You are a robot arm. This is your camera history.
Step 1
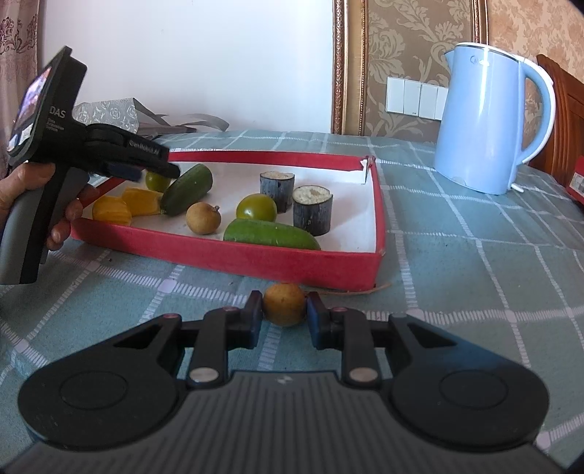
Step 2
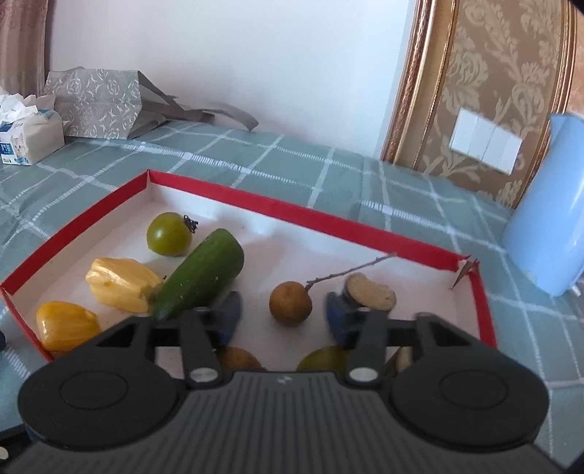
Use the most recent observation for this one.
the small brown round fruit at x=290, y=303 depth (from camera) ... 6 inches
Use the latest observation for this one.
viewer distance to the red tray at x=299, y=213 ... 9 inches
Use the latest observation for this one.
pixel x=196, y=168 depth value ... 13 inches
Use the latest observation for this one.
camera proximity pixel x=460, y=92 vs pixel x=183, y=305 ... Pixel x=183, y=305
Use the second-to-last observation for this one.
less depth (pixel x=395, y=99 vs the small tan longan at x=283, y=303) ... The small tan longan at x=283, y=303
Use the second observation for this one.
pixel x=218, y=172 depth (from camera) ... 13 inches
